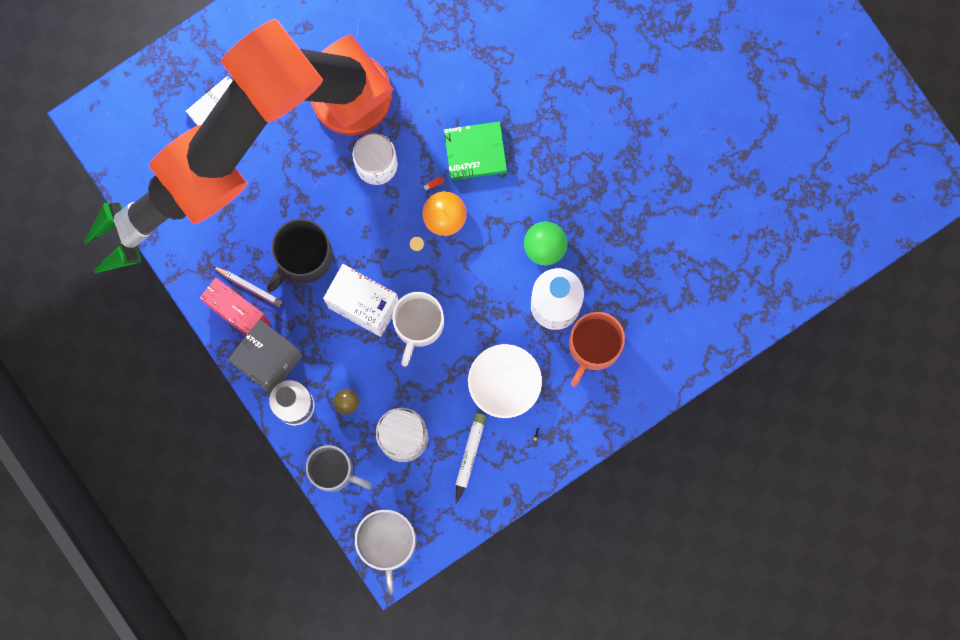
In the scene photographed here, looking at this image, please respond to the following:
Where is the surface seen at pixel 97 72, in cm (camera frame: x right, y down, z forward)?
(-66.3, -42.9, 570.7)

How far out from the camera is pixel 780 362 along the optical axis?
18.579 ft

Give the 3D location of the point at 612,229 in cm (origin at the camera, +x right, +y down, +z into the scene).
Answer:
(20.4, -13.9, 505.8)

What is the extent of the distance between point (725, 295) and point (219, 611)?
114.0 cm

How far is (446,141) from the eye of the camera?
5042mm

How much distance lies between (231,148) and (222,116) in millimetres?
50

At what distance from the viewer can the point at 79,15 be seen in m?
5.715

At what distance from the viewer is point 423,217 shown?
502.2cm

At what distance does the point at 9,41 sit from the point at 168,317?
556mm

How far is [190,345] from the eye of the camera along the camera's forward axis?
223.11 inches

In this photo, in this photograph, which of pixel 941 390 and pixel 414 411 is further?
pixel 941 390

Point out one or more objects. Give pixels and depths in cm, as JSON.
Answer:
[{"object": "mug", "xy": [331, 469], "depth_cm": 502.4}, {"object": "ball", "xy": [346, 401], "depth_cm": 499.7}]

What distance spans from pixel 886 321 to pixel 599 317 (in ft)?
2.739

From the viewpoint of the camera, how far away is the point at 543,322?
4.978 m

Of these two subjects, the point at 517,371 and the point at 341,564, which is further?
the point at 341,564

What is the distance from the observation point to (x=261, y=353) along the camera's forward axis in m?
4.848

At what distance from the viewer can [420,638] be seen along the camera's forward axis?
562.5 centimetres

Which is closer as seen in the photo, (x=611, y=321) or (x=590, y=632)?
(x=611, y=321)
